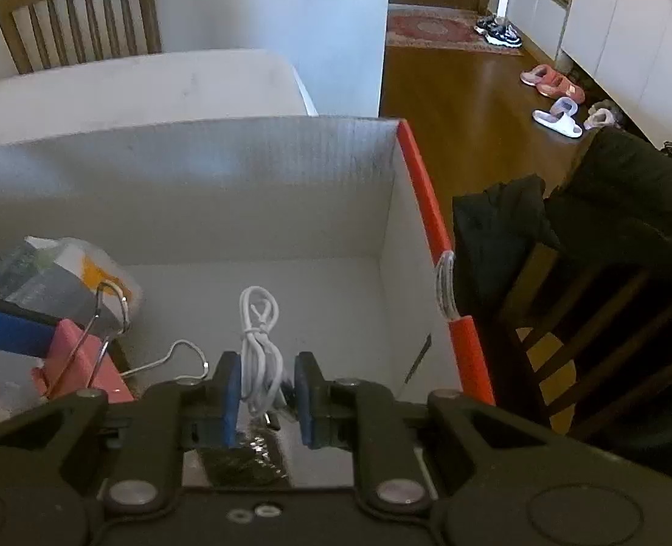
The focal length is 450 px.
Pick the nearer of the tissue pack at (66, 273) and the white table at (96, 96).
the tissue pack

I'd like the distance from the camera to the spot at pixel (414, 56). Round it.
approx. 2.11 m

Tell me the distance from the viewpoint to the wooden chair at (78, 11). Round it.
approx. 0.90 m

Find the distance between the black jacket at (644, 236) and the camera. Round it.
approx. 0.37 m

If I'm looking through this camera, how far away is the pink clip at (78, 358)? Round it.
approx. 0.14 m

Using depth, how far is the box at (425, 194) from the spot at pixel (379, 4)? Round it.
approx. 1.11 m

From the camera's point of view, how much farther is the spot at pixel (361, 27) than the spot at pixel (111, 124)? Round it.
approx. 0.72 m

